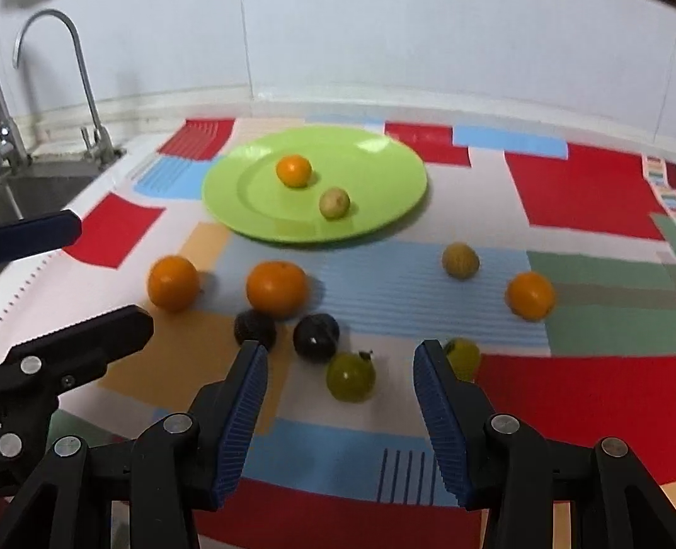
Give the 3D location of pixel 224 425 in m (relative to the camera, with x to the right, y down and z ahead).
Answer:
(-0.026, 0.035, 0.082)

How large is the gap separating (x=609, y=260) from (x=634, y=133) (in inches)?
10.44

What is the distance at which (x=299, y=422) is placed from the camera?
0.672ft

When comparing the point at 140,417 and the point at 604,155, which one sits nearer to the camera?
the point at 140,417

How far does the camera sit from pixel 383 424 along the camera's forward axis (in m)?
0.202

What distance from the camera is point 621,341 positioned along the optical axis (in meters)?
0.226

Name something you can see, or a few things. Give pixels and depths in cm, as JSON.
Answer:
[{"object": "green plate", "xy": [385, 203], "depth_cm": 33.4}, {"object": "green fruit", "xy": [351, 376], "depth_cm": 20.0}]

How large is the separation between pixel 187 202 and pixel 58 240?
23.2 cm

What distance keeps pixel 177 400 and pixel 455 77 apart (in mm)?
455

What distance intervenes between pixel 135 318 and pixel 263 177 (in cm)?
29.1

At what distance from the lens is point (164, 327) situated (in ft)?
0.834

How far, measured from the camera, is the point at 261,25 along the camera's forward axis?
0.416m

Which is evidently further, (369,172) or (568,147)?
(568,147)

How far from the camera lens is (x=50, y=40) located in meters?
0.448

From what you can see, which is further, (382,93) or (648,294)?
(382,93)

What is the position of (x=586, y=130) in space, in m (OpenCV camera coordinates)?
(0.326, -0.183, 0.406)

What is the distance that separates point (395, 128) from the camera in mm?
453

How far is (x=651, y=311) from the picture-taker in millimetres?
241
